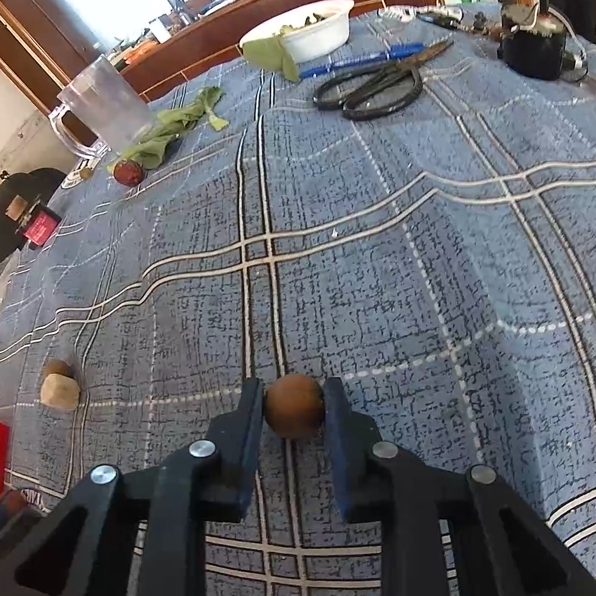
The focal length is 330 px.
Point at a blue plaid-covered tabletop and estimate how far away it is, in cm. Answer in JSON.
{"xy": [454, 275], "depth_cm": 12.2}
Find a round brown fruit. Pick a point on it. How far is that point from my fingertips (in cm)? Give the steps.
Where the fingertips would meet: pixel (293, 397), depth ≈ 12.9 cm
Round brown fruit: pixel (295, 405), depth ≈ 11.4 cm
Ahead = object depth - fingertip depth = 11.4 - 12.9 = -1.5 cm
Right of the fingertips ≈ 0.0 cm
Down from the fingertips ≈ -0.1 cm
Distance = √(ahead² + right² + down²) = √((-1.5)² + 0.0² + (-0.1)²) = 1.5 cm
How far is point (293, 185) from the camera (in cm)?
19.7
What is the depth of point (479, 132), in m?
0.159
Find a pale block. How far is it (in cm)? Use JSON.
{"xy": [60, 392], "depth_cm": 17.9}
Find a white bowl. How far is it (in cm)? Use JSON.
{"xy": [321, 32], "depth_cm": 26.1}
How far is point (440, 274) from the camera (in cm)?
12.8
